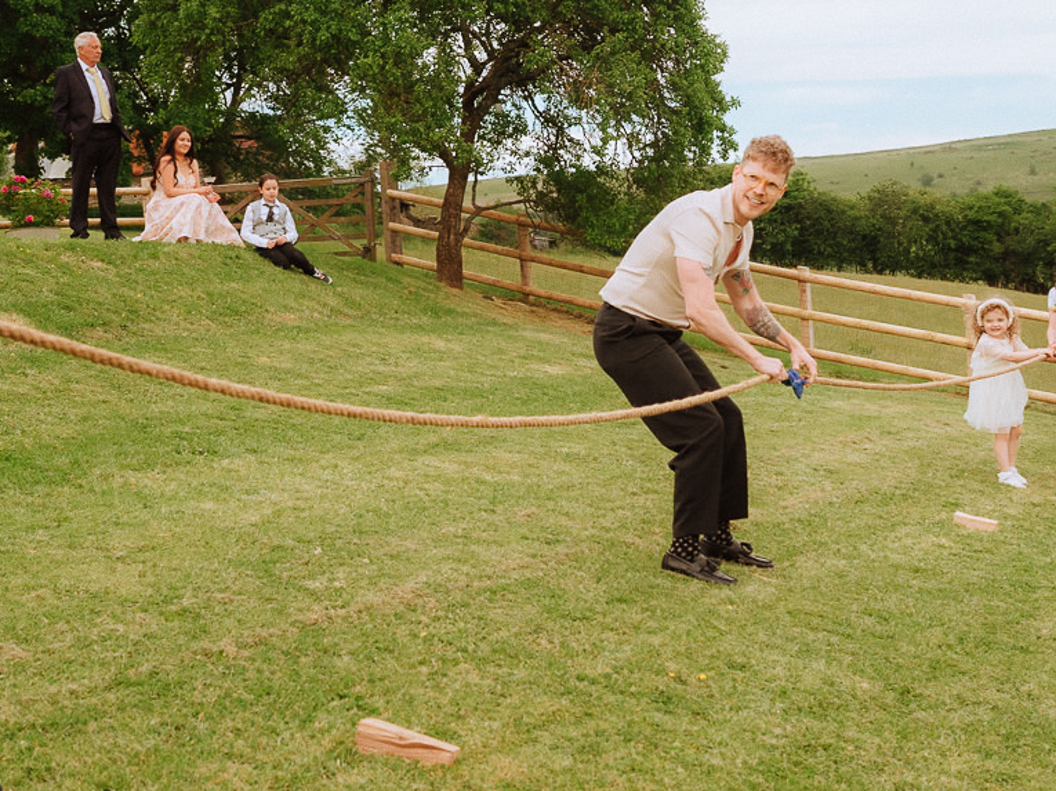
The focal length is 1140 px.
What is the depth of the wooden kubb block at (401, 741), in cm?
351.4
